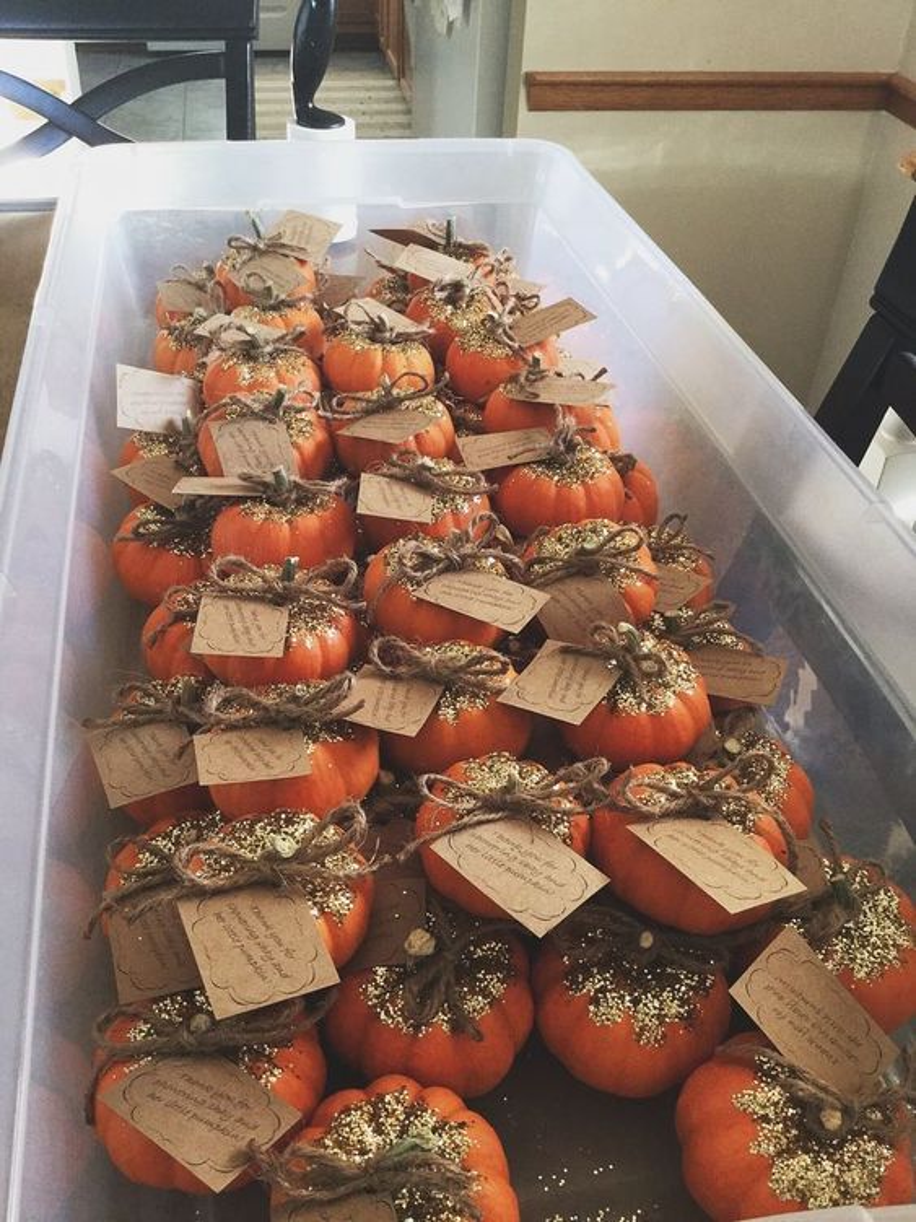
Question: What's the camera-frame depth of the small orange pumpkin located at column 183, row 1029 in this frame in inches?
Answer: 19.4 inches, roughly.

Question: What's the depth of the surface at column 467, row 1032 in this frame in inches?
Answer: 20.4 inches, roughly.

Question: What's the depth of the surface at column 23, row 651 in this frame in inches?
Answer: 23.1 inches, roughly.

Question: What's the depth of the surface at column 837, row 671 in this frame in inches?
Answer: 25.4 inches, roughly.

